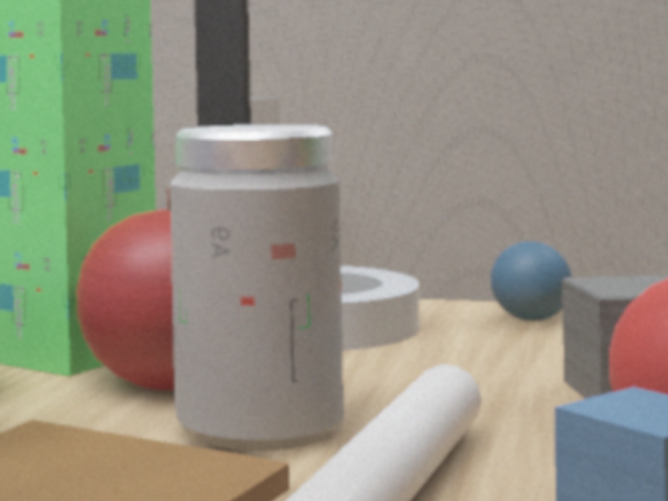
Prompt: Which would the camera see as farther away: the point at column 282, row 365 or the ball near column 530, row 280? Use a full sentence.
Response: Of the point at column 282, row 365 and the ball near column 530, row 280, the more distant from the viewpoint is the ball near column 530, row 280.

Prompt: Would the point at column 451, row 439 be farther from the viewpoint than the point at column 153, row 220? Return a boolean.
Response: false

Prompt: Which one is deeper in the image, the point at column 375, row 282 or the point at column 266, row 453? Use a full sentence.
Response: Depth comparison of the point at column 266, row 453 and the point at column 375, row 282: the farther is the point at column 375, row 282.

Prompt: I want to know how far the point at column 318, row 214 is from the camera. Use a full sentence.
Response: By my estimate, the point at column 318, row 214 is 17.2 inches from the camera.

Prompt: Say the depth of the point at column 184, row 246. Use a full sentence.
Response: The estimated depth of the point at column 184, row 246 from the camera is 17.3 inches.

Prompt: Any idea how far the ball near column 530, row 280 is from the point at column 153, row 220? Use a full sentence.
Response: distance from the ball near column 530, row 280 to the point at column 153, row 220 is roughly 9.1 inches

